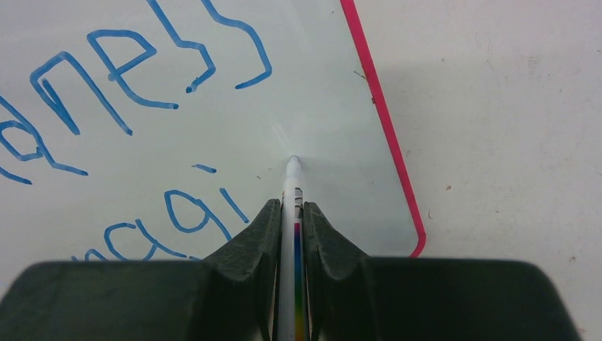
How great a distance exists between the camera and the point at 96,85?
0.491ft

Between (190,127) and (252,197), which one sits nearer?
(190,127)

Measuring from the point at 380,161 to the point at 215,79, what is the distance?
0.358ft

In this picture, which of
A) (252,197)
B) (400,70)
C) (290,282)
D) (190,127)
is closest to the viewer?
(290,282)

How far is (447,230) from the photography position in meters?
0.27

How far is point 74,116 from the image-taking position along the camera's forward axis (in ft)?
0.51

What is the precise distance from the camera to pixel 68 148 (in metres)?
0.16

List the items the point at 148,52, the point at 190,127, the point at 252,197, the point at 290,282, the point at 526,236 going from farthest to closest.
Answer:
the point at 526,236
the point at 252,197
the point at 190,127
the point at 148,52
the point at 290,282

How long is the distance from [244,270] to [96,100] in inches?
5.38

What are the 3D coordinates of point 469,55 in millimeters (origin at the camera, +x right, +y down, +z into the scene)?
(158, -108, 292)

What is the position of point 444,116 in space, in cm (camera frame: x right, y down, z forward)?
(13.1, -4.9, 28.6)

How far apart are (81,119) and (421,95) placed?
0.876 ft

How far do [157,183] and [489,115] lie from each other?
0.28 m

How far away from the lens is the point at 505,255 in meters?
0.26

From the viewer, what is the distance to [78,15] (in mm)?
135

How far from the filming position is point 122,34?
141 millimetres

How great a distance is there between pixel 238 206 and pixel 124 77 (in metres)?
0.10

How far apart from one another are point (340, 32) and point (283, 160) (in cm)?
7.6

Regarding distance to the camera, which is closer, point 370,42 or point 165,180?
point 165,180

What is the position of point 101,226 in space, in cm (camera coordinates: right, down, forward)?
(-12.3, 3.5, 19.0)

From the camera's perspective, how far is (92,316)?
0.03m

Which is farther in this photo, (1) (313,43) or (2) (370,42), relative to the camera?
(2) (370,42)

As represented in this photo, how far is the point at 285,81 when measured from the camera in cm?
16.3
